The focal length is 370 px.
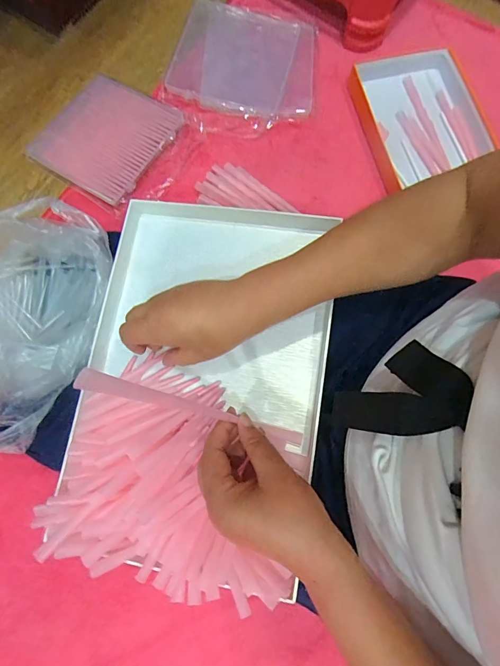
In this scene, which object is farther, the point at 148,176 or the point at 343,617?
the point at 148,176

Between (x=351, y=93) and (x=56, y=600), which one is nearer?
(x=56, y=600)

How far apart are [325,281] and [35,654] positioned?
23.35 inches

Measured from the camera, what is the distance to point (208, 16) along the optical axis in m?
0.677

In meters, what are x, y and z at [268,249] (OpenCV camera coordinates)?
(0.023, -0.100, 0.439)

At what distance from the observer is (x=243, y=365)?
40.5cm

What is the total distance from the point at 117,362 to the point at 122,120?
465 millimetres

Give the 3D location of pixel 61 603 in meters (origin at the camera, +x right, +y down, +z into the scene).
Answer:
(-0.250, 0.359, 0.485)

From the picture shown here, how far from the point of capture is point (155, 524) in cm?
32.5

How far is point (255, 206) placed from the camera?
1.984 feet

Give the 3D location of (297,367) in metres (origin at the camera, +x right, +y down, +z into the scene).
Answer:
(0.052, 0.037, 0.398)

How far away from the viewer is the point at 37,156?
24.41 inches

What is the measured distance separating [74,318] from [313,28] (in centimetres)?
70.2

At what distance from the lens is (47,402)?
1.380ft

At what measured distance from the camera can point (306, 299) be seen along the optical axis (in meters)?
0.331

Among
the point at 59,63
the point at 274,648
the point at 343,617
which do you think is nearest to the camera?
the point at 343,617

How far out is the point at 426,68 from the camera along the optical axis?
679mm

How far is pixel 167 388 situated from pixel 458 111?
0.710 metres

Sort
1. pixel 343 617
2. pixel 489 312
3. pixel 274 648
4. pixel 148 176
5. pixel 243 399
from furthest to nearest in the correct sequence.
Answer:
pixel 148 176 > pixel 274 648 > pixel 243 399 > pixel 489 312 > pixel 343 617

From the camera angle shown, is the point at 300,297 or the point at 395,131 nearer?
the point at 300,297

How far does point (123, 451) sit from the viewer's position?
357 millimetres

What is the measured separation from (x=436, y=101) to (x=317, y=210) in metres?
0.325

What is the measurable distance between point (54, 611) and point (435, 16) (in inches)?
47.26
